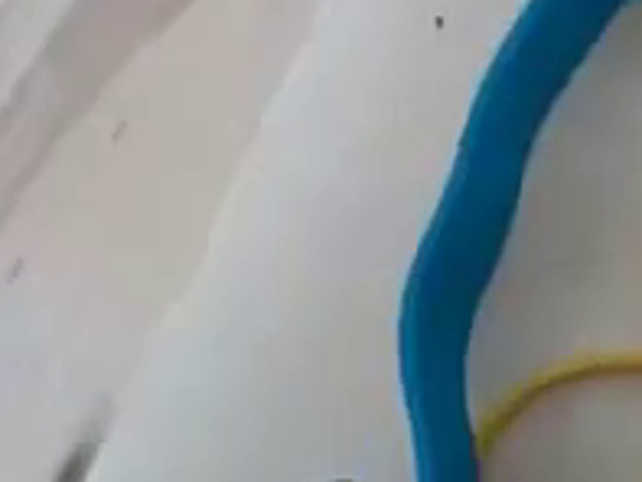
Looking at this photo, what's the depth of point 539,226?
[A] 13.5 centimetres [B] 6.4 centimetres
A
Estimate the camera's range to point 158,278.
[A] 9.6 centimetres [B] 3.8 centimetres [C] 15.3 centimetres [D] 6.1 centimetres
C
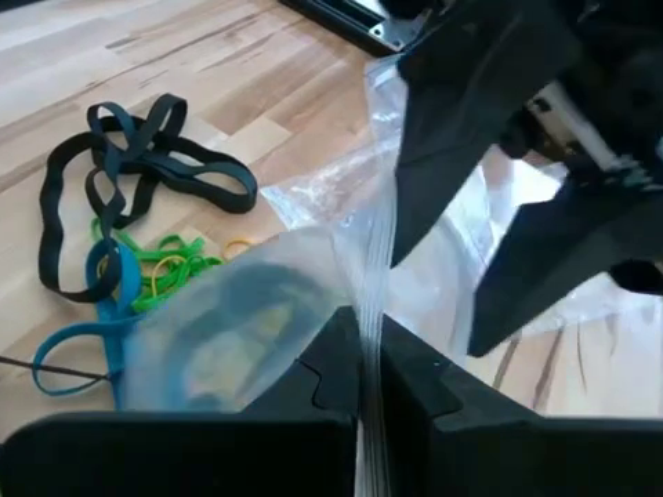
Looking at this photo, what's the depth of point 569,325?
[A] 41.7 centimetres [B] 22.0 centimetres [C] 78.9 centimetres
A
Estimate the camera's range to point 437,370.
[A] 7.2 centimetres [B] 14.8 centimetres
A
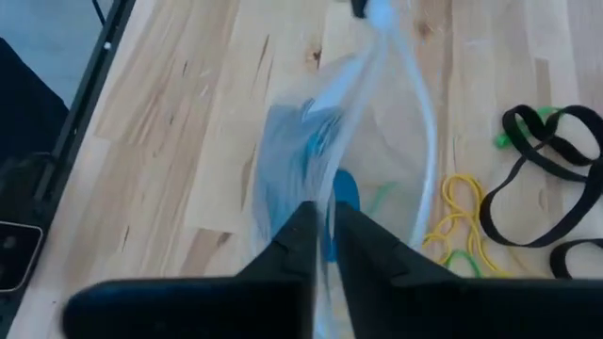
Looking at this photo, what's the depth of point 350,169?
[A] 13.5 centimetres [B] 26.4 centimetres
B
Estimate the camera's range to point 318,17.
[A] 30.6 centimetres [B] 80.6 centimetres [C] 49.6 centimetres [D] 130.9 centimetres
A
